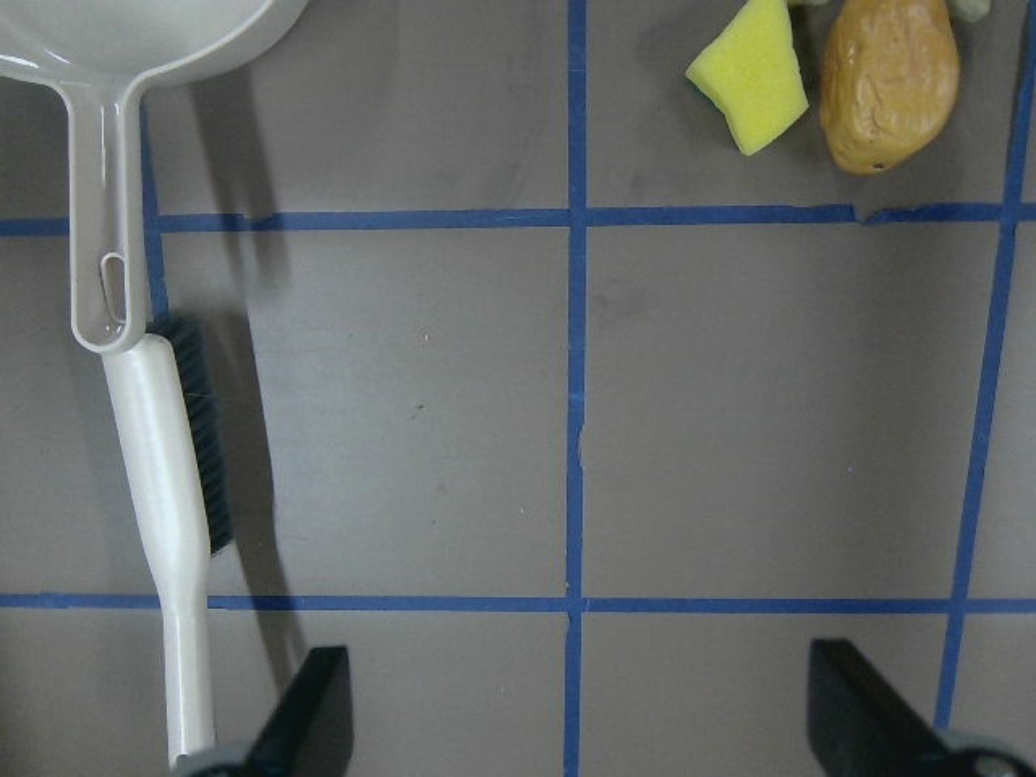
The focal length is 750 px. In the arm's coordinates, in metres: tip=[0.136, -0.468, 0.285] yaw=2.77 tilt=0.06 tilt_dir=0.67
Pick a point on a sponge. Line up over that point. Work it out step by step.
Sponge: at (747, 72)
Spot straight below the gripper: (561, 411)
Gap right in the picture ≈ 0.093 m
Gap up in the picture ≈ 0.177 m
Picture right, in the arm's axes = (cos(yaw), sin(yaw)) = (cos(2.77), sin(2.77)) = (-0.932, 0.363)
Picture up, in the arm's axes = (-sin(yaw), cos(yaw)) = (-0.363, -0.932)
Move = gap right × picture right + gap up × picture up = 0.093 × (-0.932, 0.363) + 0.177 × (-0.363, -0.932) = (-0.151, -0.131) m
Goal = tip + move = (0.136, -0.468) + (-0.151, -0.131) = (-0.015, -0.599) m
Length of the move = √((-0.151)² + (-0.131)²) = 0.200 m
Already lined up (within 0.02 m)? 0.200 ≥ 0.02, so no
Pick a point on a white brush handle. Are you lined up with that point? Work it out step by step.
White brush handle: at (141, 373)
Spot straight below the gripper: (561, 411)
Gap right in the picture ≈ -0.216 m
Gap up in the picture ≈ 0.034 m
Picture right, in the arm's axes = (cos(yaw), sin(yaw)) = (cos(2.77), sin(2.77)) = (-0.932, 0.363)
Picture up, in the arm's axes = (-sin(yaw), cos(yaw)) = (-0.363, -0.932)
Move = gap right × picture right + gap up × picture up = -0.216 × (-0.932, 0.363) + 0.034 × (-0.363, -0.932) = (0.189, -0.110) m
Goal = tip + move = (0.136, -0.468) + (0.189, -0.110) = (0.325, -0.578) m
Length of the move = √(0.189² + (-0.110)²) = 0.219 m
Lined up (within 0.02 m)? 0.219 ≥ 0.02, so no
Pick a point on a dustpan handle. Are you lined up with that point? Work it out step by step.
Dustpan handle: at (106, 219)
Spot straight below the gripper: (561, 411)
Gap right in the picture ≈ -0.215 m
Gap up in the picture ≈ 0.111 m
Picture right, in the arm's axes = (cos(yaw), sin(yaw)) = (cos(2.77), sin(2.77)) = (-0.932, 0.363)
Picture up, in the arm's axes = (-sin(yaw), cos(yaw)) = (-0.363, -0.932)
Move = gap right × picture right + gap up × picture up = -0.215 × (-0.932, 0.363) + 0.111 × (-0.363, -0.932) = (0.160, -0.181) m
Goal = tip + move = (0.136, -0.468) + (0.160, -0.181) = (0.296, -0.649) m
Length of the move = √(0.160² + (-0.181)²) = 0.242 m
Lined up (within 0.02 m)? 0.242 ≥ 0.02, so no
